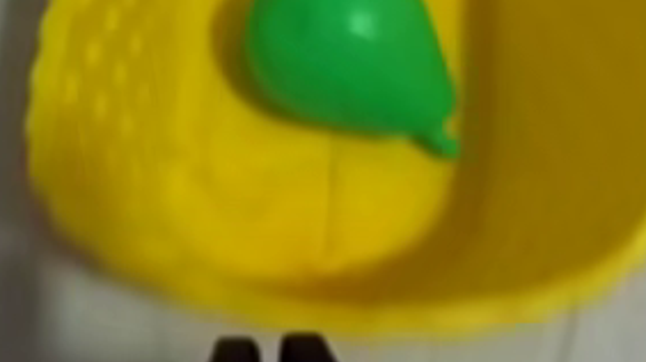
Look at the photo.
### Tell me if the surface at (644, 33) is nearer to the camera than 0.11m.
no

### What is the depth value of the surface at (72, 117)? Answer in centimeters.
26.0cm

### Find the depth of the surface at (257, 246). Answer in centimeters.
34.5cm

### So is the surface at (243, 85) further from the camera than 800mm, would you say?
no

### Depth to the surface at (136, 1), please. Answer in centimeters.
32.3cm

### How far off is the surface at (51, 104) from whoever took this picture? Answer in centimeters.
24.6cm

